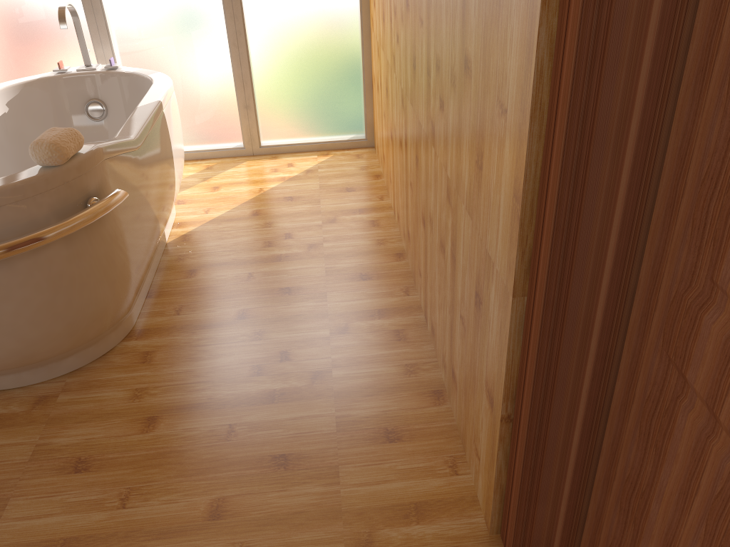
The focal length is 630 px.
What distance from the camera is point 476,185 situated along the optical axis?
1302 millimetres

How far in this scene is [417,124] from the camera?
6.60 feet

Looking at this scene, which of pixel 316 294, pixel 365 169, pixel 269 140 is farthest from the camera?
pixel 269 140

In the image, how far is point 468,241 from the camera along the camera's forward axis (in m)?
1.42

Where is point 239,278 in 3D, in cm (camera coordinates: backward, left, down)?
(-246, 49, 2)

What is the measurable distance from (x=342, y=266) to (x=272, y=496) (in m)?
1.12

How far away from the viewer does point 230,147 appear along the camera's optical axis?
3.59 m

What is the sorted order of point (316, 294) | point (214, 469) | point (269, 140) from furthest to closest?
point (269, 140) → point (316, 294) → point (214, 469)

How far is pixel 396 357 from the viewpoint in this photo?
2.01 metres

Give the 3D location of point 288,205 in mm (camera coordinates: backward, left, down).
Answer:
(-3022, 366, -325)

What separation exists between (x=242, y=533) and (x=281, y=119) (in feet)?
8.41

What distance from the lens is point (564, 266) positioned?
39.2 inches

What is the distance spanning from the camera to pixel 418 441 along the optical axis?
1.71m

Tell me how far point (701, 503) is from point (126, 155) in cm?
182

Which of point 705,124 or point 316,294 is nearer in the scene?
point 705,124

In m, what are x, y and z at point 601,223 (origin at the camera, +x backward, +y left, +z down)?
(-0.96, -0.36, -0.08)

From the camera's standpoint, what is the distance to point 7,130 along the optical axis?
9.26 ft

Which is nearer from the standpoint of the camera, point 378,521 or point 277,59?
point 378,521

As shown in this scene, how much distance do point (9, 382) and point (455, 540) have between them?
4.66ft

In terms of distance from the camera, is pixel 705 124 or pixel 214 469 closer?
pixel 705 124

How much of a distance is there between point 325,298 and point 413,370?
1.68ft

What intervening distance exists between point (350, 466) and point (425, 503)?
0.22m

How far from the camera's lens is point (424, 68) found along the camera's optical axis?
1798 mm
